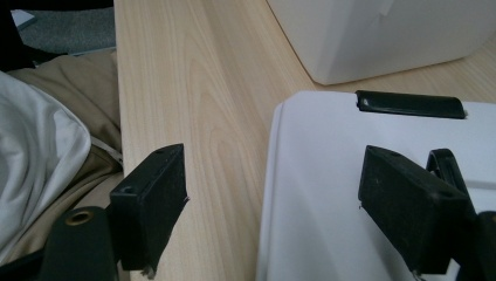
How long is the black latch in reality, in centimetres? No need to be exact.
7 centimeters

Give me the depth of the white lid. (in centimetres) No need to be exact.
14 centimeters

